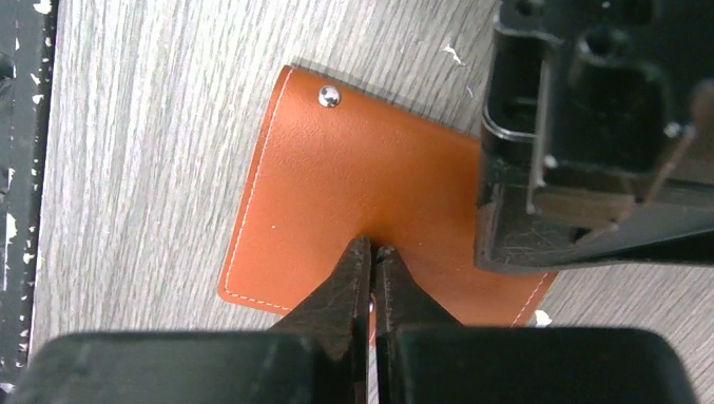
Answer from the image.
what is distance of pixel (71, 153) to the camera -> 16.5 cm.
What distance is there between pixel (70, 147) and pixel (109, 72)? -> That's roughly 3.4 cm.
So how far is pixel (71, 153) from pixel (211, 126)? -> Just about 5.4 cm.
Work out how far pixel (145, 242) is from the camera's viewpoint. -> Its depth is about 17.8 cm.
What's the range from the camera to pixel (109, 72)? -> Close to 14.9 cm.
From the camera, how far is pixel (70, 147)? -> Depth: 16.4 cm.
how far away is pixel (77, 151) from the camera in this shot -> Estimated at 16.4 cm.
